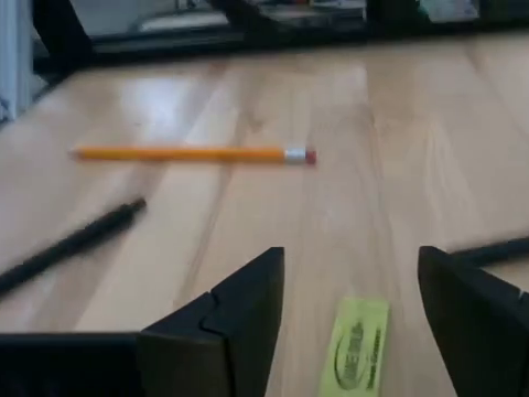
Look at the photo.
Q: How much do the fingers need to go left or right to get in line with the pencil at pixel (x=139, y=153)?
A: 13.4 centimetres left
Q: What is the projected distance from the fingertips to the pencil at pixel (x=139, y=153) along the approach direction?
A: 14.7 centimetres
